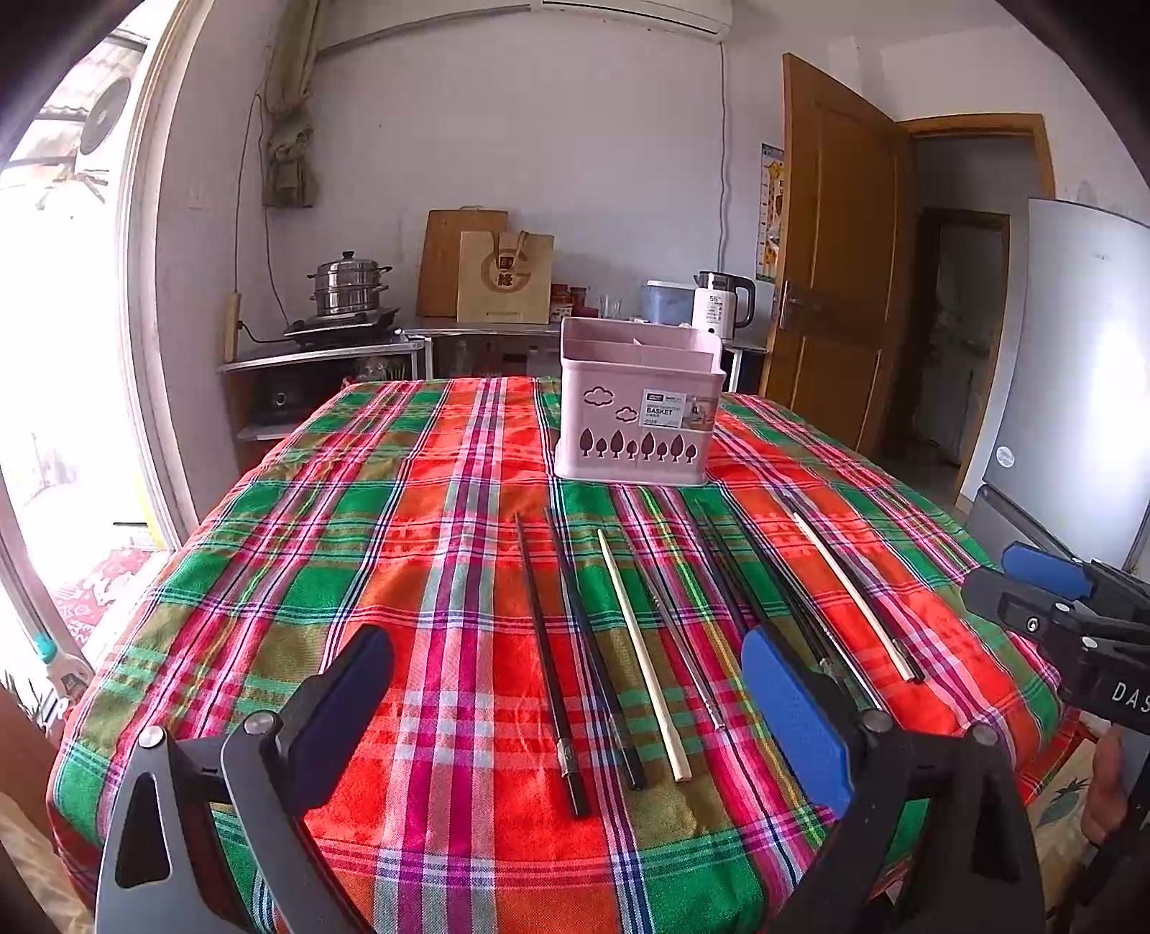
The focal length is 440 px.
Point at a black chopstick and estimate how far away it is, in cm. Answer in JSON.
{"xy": [620, 734], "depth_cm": 17.9}
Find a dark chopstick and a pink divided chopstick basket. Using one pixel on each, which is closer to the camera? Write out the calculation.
Dark chopstick: pixel (565, 743), depth ≈ 17.2 cm
Pink divided chopstick basket: pixel (640, 387), depth ≈ 36.7 cm
Depths: 17.2 < 36.7
Closer to the camera: dark chopstick
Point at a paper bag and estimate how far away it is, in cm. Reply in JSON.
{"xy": [504, 270], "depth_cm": 130.0}
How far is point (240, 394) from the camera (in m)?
1.19
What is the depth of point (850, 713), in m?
0.07
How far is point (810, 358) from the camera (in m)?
1.42
